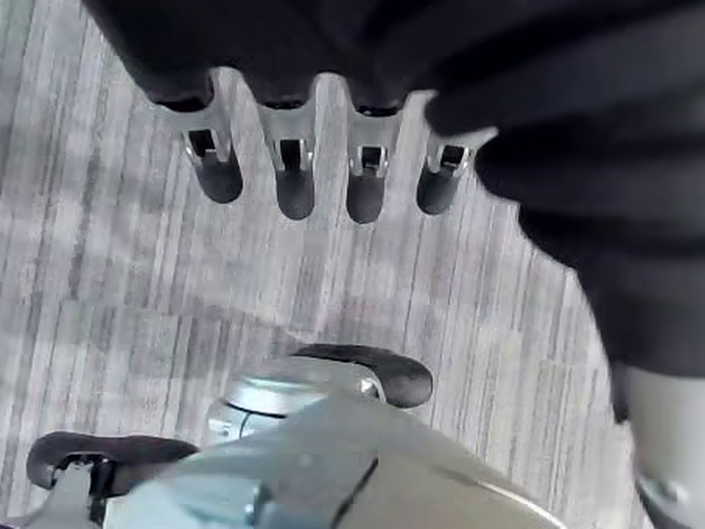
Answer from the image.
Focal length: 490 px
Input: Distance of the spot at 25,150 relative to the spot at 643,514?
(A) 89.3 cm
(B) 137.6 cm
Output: (A) 89.3 cm
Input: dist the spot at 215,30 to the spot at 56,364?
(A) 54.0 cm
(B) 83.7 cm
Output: (A) 54.0 cm
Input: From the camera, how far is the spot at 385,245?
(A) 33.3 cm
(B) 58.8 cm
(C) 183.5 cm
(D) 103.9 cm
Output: (B) 58.8 cm
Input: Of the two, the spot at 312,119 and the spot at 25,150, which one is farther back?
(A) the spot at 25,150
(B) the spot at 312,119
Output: (A) the spot at 25,150
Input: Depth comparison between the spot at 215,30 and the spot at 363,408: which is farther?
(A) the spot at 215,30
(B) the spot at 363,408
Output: (B) the spot at 363,408
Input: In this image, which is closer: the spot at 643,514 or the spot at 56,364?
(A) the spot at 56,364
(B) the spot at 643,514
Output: (A) the spot at 56,364
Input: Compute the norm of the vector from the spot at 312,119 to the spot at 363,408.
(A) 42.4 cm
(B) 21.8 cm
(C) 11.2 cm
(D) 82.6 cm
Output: (C) 11.2 cm
